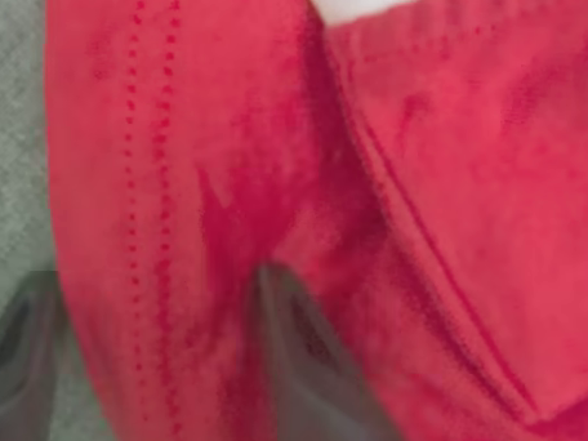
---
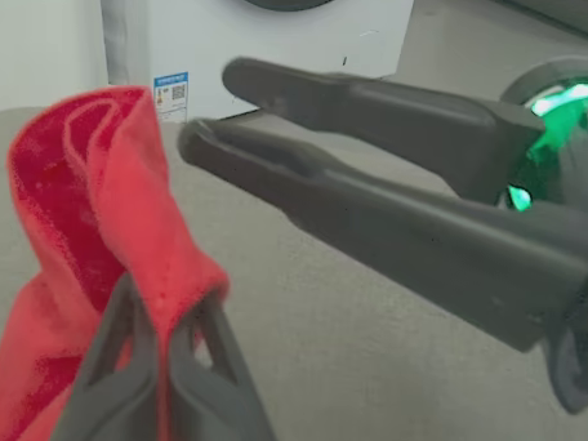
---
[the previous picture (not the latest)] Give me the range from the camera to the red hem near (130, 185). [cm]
8.5
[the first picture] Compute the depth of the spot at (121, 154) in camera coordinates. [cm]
8.4
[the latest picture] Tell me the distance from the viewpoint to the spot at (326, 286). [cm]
41.8
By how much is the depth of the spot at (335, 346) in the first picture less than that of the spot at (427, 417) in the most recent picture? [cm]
26.0
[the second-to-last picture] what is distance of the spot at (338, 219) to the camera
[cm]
9.6
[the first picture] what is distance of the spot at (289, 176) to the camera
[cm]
9.4
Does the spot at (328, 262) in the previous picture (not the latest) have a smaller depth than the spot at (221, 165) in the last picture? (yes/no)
Yes.
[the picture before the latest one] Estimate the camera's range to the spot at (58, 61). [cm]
8.4
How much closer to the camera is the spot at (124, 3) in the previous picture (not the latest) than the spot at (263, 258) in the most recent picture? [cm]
35.4
